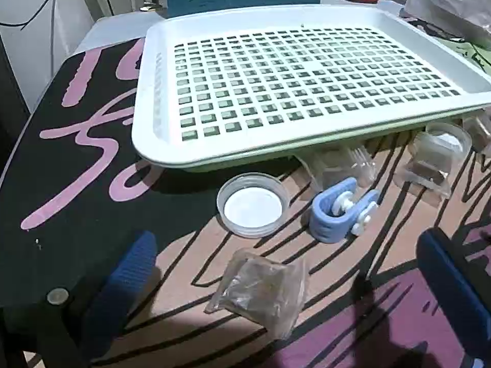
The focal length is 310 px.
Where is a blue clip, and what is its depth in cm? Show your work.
Location: (346, 216)
Endpoints: (314, 197), (366, 225)
Size in the image = sqrt((366 - 314)^2 + (225 - 197)^2) = 59 px
Real size ≈ 3.3 cm
Distance from the camera = focal length * real size / size in the image = 310 * 3.3 / 59 = 17.3 cm
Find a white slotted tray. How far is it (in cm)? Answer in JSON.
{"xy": [232, 87], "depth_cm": 26.8}
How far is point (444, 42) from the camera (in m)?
0.432
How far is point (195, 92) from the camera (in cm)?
26.0
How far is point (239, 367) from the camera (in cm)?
11.1
